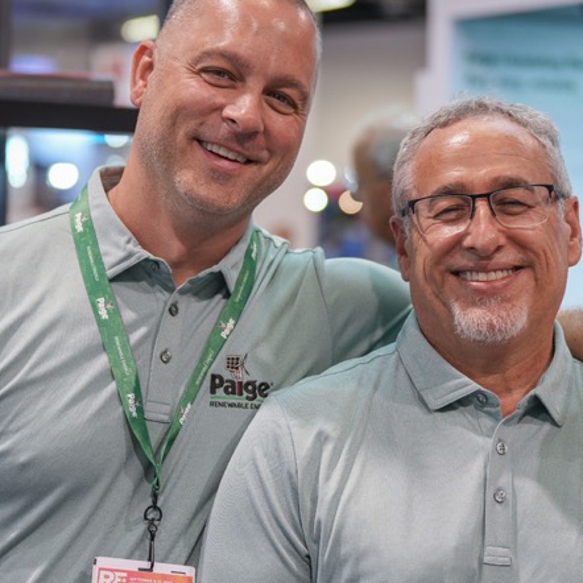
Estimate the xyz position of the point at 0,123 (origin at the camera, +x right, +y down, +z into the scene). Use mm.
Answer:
(-564, -326, 2320)

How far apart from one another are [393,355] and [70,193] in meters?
3.28

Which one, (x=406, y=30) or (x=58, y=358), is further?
(x=406, y=30)

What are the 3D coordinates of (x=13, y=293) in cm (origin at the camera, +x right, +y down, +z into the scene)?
(-46, 0, 197)

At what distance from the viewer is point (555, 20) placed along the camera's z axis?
518 cm

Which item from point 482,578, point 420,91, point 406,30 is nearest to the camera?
point 482,578

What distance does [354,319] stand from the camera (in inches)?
87.1

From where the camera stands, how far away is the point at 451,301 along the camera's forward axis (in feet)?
6.38

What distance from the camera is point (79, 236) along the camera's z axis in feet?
6.74

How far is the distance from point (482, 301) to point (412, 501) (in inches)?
13.4

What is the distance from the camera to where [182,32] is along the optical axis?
2058mm

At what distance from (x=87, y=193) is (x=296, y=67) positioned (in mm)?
435

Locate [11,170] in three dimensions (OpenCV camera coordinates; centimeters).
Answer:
(-87, -38, 372)

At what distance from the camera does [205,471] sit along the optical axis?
195 cm

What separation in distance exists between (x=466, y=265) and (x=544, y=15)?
350cm

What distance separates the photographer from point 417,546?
1.80m

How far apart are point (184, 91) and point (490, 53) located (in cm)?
336

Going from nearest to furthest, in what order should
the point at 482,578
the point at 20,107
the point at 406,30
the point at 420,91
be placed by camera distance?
1. the point at 482,578
2. the point at 20,107
3. the point at 420,91
4. the point at 406,30

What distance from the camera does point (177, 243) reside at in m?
2.05

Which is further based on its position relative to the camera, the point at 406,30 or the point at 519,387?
the point at 406,30

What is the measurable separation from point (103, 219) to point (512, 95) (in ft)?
11.2

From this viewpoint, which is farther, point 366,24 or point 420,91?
point 366,24

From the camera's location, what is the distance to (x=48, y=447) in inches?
74.6
